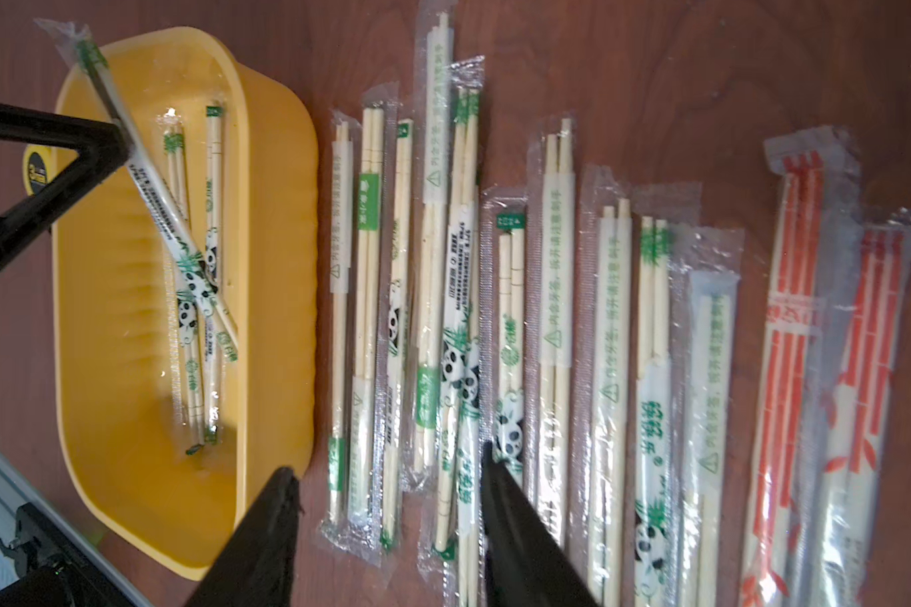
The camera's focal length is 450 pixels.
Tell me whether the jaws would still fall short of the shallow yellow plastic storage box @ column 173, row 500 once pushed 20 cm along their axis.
No.
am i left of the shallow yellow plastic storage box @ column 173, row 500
No.
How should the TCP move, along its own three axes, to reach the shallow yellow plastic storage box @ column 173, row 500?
Left by 13.2 cm, then down by 15.3 cm, then forward by 10.7 cm.
